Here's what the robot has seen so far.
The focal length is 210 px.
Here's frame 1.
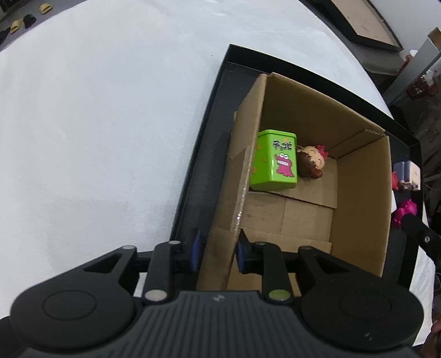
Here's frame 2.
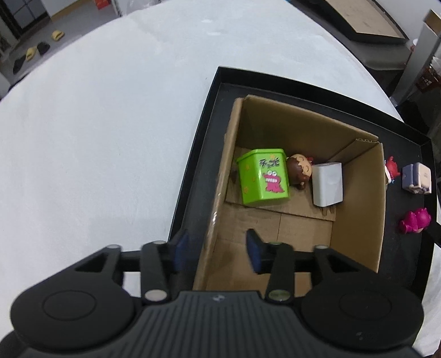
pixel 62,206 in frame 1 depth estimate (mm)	201
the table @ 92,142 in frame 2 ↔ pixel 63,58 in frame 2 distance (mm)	330
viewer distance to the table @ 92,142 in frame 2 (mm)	281
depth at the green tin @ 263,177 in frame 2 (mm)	197
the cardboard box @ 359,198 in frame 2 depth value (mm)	190
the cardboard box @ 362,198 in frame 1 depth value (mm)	195
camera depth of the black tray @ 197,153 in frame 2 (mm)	261
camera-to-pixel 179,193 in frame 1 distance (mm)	228
